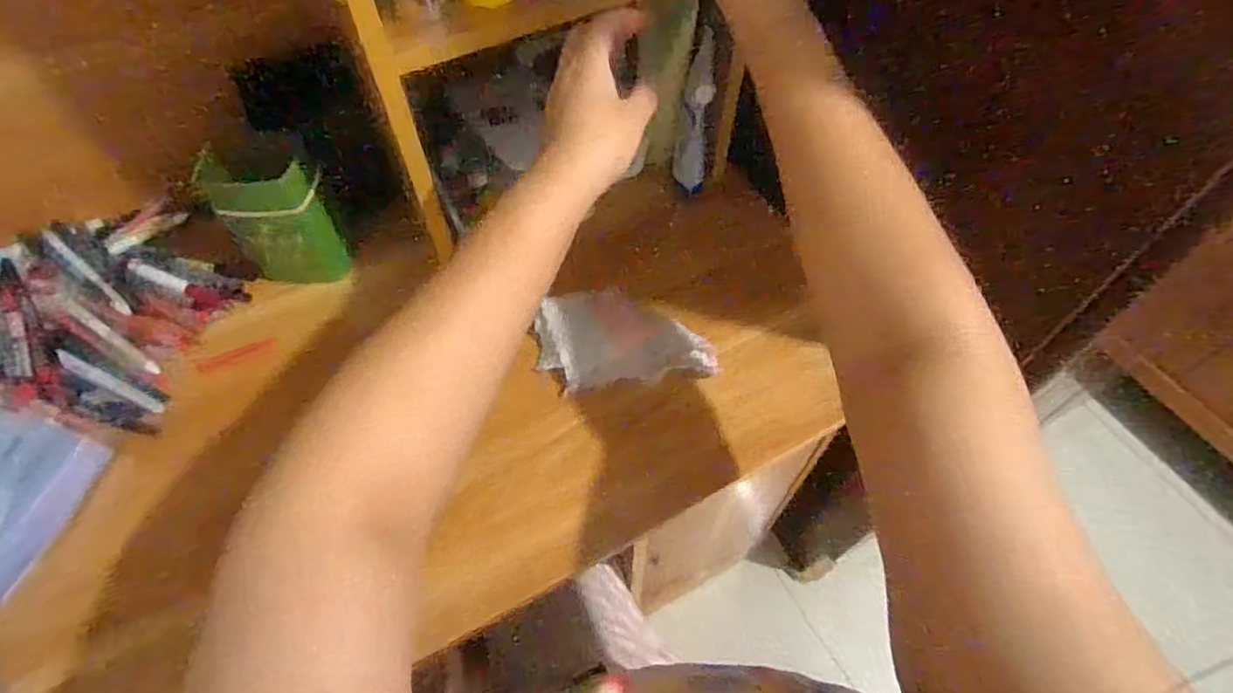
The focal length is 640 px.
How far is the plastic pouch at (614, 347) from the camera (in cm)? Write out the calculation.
Edge pixels: (536, 367), (712, 346)
Real size: about 16.5 cm
Size in pixels = sqrt((712 - 536)^2 + (367 - 346)^2) = 177 px
Distance = focal length * real size / size in pixels = 640 * 16.5 / 177 = 59.7 cm
